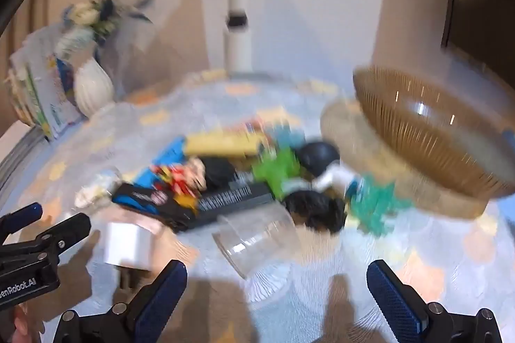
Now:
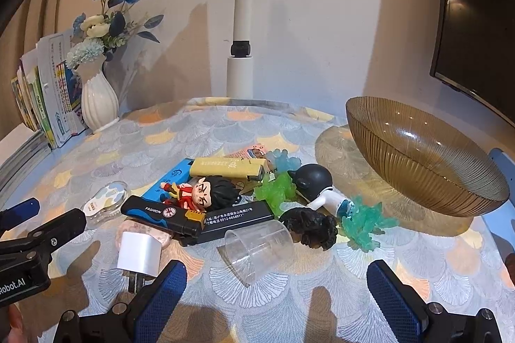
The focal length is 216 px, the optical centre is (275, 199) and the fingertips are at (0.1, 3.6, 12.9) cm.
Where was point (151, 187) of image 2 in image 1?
[142, 171]
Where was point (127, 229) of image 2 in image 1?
[118, 218]
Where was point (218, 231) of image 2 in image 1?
[214, 216]
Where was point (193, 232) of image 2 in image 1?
[186, 220]
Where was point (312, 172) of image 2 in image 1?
[317, 150]
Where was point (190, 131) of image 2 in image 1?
[185, 109]
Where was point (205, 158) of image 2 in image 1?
[200, 136]
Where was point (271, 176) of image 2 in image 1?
[272, 152]
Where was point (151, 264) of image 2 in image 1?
[142, 256]
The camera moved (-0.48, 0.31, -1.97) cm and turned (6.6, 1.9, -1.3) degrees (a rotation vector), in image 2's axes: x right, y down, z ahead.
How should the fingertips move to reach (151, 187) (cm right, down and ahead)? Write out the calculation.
In image 1: (142, 171)
Lens distortion: too large to triangulate
Estimated depth ≈ 19.9 cm
Right of the camera ≈ -13.0 cm
Down from the camera ≈ -1.3 cm
From the fingertips = (right, down, depth) - fingertips = (-13.0, -1.3, 19.9) - (0.1, 3.6, 12.9) = (-13.1, -4.9, 7.0) cm
Is that point where the fingertips would close? no
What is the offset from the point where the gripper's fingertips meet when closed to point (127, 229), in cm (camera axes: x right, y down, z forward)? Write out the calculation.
In image 1: (118, 218)
Lens distortion: too large to triangulate
Estimated depth ≈ 15.4 cm
Right of the camera ≈ -12.9 cm
Down from the camera ≈ 2.6 cm
From the fingertips = (right, down, depth) - fingertips = (-12.9, 2.6, 15.4) - (0.1, 3.6, 12.9) = (-13.0, -1.0, 2.5) cm
Is that point where the fingertips would close? no
